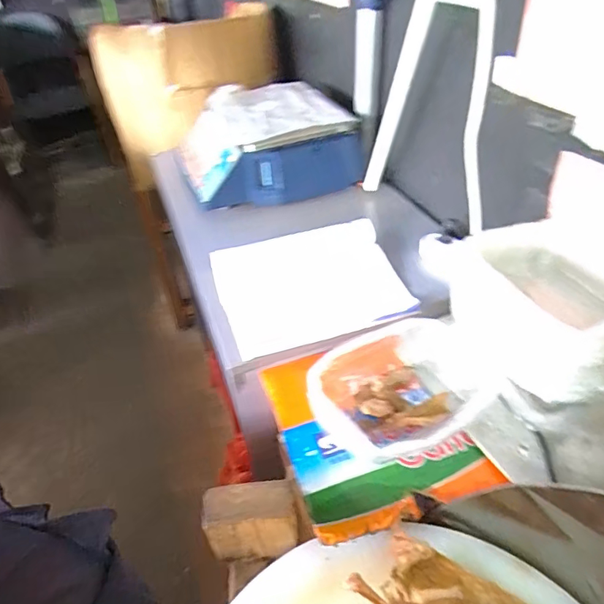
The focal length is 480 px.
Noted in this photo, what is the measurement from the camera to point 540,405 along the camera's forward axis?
0.61m

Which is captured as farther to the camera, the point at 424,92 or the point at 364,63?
the point at 364,63

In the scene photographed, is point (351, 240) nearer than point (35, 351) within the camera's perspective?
Yes

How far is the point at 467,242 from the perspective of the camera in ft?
2.31

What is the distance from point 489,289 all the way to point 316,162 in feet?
1.65

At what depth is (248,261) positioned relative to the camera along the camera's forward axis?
0.89m

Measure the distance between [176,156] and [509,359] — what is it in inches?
36.26

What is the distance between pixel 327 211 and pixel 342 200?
0.138 ft

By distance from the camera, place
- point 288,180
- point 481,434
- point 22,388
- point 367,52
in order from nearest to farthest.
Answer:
point 481,434
point 288,180
point 367,52
point 22,388

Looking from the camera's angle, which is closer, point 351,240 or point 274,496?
point 274,496

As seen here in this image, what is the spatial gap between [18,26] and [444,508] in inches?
99.21

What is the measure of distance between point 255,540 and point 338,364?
250mm

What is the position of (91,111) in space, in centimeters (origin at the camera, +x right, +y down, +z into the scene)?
(-98.8, -89.3, 222.9)

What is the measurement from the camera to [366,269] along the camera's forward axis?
0.95 metres

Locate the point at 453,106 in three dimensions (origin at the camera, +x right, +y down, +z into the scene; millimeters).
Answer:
(312, -403, 978)

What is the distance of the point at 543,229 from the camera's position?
69.5 centimetres

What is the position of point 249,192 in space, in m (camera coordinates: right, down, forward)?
(-0.114, -0.239, 1.035)

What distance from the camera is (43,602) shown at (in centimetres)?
29.0

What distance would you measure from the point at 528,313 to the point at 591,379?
0.10 m

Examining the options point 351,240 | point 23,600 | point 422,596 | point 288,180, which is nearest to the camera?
point 23,600

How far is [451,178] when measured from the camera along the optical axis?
3.420 ft

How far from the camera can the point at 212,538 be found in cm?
54.8

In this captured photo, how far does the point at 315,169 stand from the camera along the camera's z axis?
1034 mm
